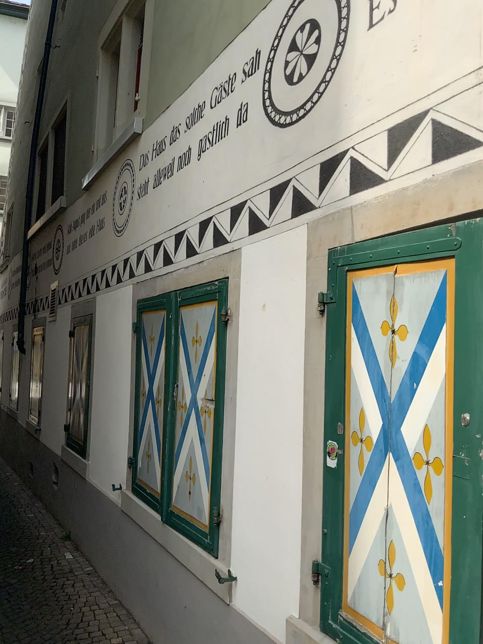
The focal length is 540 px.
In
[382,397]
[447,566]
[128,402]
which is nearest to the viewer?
[447,566]

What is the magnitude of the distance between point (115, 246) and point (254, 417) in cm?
280

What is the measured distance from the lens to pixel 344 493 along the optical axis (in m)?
2.04

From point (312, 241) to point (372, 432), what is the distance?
33.4 inches

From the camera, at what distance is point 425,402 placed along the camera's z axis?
1729 mm

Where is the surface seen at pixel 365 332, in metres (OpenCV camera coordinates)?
(0.46, 0.06, 1.99)

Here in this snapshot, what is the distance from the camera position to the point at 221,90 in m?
3.32

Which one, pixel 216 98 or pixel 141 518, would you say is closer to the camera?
pixel 216 98

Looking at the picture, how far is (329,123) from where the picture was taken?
2273 mm

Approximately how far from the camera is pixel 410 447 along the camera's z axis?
177 cm

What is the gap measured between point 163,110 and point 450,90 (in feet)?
9.76

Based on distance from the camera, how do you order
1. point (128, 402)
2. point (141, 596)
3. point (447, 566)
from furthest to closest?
point (128, 402)
point (141, 596)
point (447, 566)

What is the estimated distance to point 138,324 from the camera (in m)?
4.28

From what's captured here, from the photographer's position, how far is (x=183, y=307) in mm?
3459

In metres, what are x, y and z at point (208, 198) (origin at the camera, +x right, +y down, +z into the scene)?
(-0.19, -0.70, 3.22)

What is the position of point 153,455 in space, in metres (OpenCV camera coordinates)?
(-0.60, 0.97, 3.72)

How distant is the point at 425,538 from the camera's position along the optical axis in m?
1.68

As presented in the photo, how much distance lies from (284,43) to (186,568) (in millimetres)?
2939

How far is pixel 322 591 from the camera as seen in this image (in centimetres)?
208

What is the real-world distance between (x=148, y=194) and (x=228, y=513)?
2.57 m

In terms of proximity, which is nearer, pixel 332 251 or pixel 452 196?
pixel 452 196

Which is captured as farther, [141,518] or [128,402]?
[128,402]

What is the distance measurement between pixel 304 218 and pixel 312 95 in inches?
22.2
